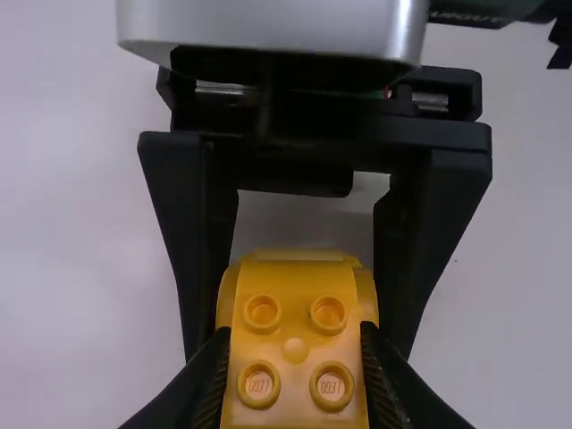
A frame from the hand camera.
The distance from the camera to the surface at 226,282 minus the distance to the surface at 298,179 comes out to -3.2 cm.
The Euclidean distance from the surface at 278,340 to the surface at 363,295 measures 2.8 cm.
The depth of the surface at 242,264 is 10.1 cm.
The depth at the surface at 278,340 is 8.5 cm.
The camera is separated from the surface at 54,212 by 17.6 cm.
